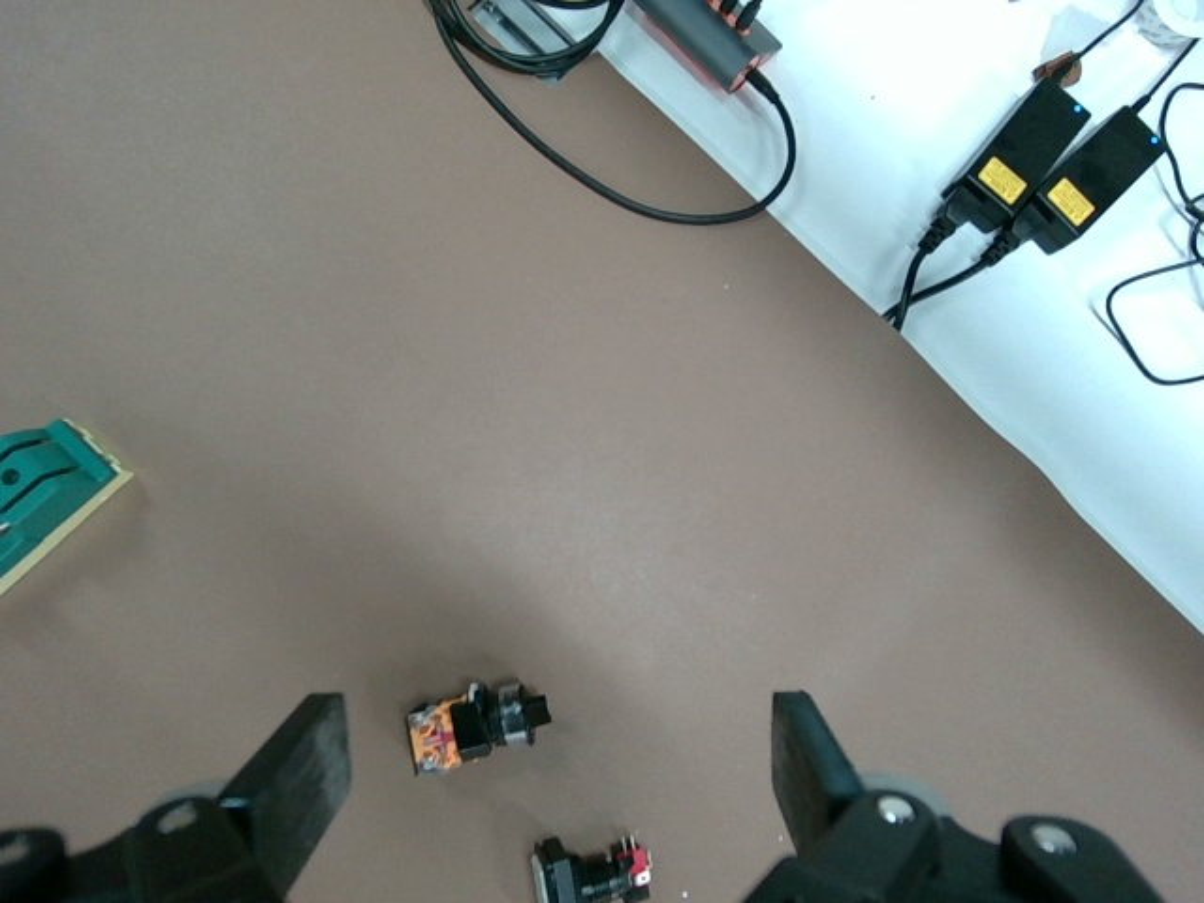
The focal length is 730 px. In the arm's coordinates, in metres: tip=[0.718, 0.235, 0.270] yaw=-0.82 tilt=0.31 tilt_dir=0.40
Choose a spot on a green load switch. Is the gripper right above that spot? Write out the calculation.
Green load switch: at (57, 475)
Spot straight below the gripper: (535, 634)
Offset right in the picture ≈ -0.252 m
Offset up in the picture ≈ 0.090 m
Picture right, in the arm's axes = (cos(yaw), sin(yaw)) = (cos(-0.82), sin(-0.82)) = (0.682, -0.731)
Picture up, in the arm's axes = (-sin(yaw), cos(yaw)) = (0.731, 0.682)
Move = offset right * picture right + offset up * picture up = -0.252 * (0.682, -0.731) + 0.090 * (0.731, 0.682) = (-0.106, 0.246) m
New position = tip + move = (0.718, 0.235) + (-0.106, 0.246) = (0.612, 0.481) m
Distance to move = sqrt((-0.106)^2 + 0.246^2) = 0.268 m
Lined up (within 0.02 m)? 0.268 >= 0.02, so no
